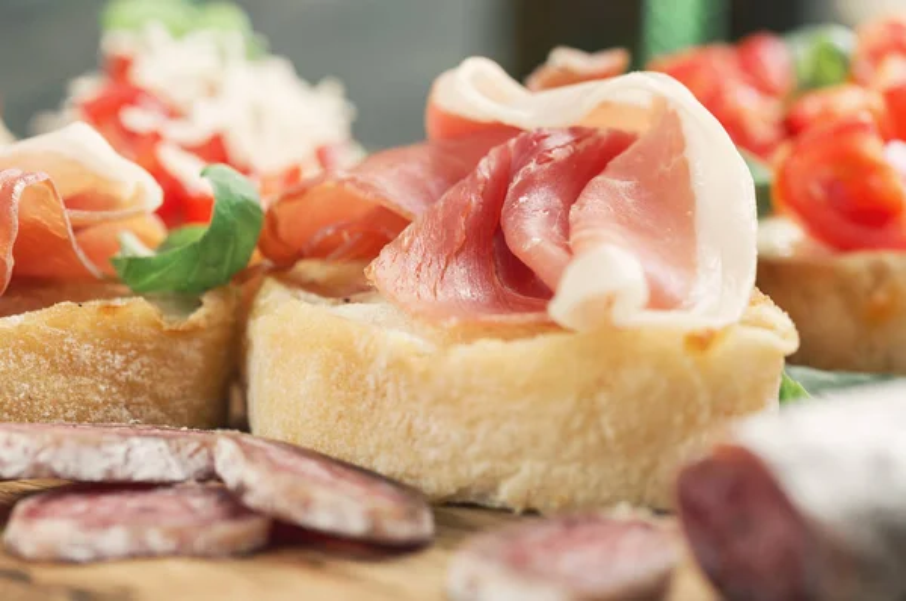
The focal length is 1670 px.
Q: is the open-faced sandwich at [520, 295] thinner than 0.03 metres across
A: No
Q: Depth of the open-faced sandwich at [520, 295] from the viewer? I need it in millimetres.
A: 223 millimetres
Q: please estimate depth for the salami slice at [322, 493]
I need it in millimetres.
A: 192 millimetres
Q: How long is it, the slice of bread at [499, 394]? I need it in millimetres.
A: 67 millimetres
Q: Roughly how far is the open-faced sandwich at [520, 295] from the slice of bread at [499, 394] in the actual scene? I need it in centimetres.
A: 1.8 centimetres
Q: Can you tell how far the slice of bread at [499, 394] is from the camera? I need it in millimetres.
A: 211 millimetres
